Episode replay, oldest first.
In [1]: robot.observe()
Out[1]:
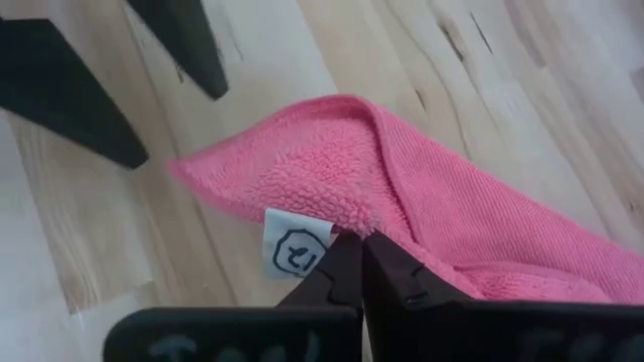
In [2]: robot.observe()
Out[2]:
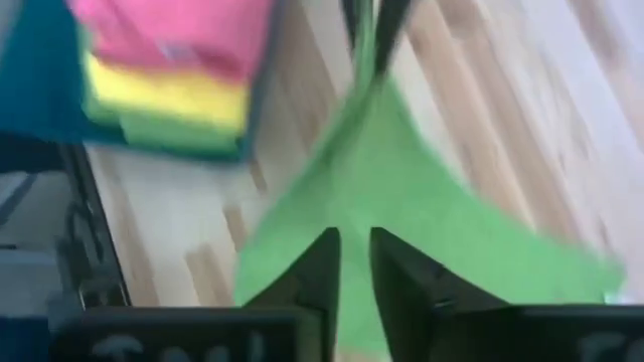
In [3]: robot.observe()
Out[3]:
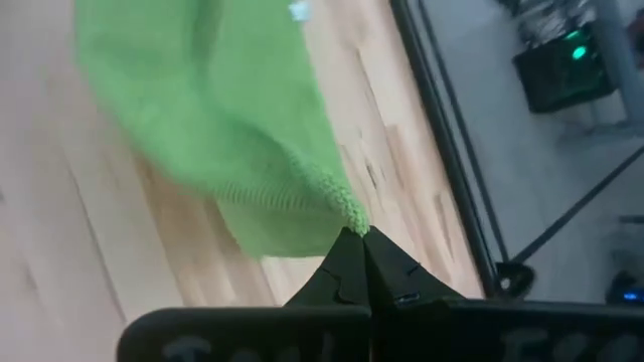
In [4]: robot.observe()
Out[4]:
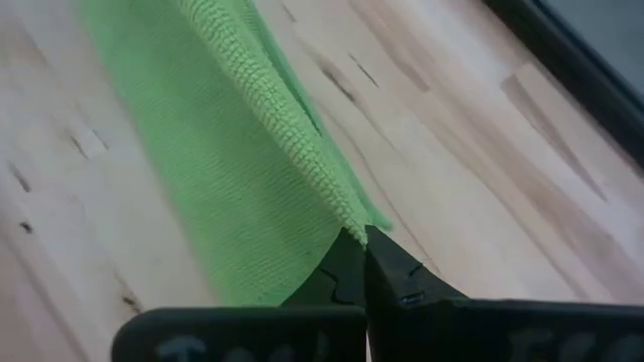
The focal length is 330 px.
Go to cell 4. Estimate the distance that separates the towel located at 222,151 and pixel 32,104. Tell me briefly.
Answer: About 9.6 centimetres apart.
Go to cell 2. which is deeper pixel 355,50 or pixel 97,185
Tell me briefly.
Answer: The more distant is pixel 97,185.
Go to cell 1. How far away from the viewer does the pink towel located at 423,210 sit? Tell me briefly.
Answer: The depth is 16.6 centimetres.
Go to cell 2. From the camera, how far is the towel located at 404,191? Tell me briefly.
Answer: It's roughly 30.0 centimetres from the lens.
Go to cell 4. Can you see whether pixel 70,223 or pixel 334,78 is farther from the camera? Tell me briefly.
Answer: Pixel 334,78 lies farther out.
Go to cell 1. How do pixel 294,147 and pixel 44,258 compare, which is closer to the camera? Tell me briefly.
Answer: Closer: pixel 294,147
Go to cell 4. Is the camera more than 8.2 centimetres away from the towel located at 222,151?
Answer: Yes.
